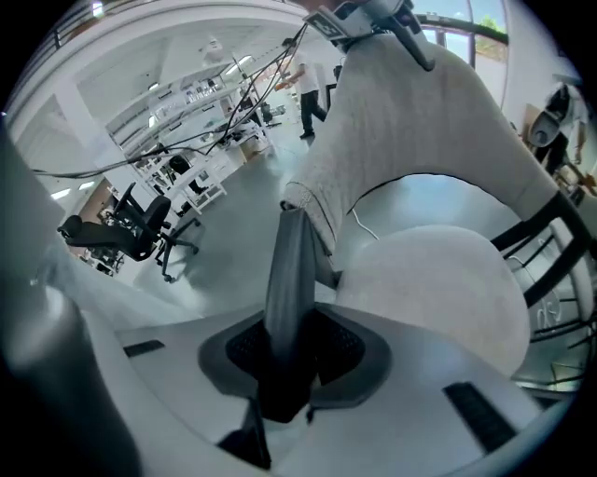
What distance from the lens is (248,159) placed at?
2.26 metres

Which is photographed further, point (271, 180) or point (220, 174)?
point (220, 174)

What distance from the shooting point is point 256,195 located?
1.37m

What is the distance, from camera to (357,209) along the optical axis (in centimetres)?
88.7

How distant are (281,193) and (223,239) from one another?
2.161 ft

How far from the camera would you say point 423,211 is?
2.364 ft

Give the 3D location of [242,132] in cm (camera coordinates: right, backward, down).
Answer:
(-92.6, -187.8, -163.3)

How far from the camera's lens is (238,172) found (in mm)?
1985

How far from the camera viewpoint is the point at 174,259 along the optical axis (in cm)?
114.5

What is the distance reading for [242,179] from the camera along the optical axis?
1755 mm

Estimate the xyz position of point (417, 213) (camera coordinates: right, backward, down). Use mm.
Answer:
(736, -729, -127)

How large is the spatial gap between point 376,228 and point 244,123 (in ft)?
8.00

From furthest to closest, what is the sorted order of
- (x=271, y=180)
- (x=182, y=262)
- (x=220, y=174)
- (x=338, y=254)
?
(x=220, y=174) > (x=271, y=180) > (x=182, y=262) > (x=338, y=254)

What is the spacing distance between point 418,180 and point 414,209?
1.227ft

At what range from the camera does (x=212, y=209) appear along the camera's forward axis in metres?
1.50

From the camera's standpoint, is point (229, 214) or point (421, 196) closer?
point (421, 196)

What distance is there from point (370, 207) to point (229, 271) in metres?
1.04

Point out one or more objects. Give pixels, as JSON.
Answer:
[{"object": "smooth dark frame strut", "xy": [288, 271]}]
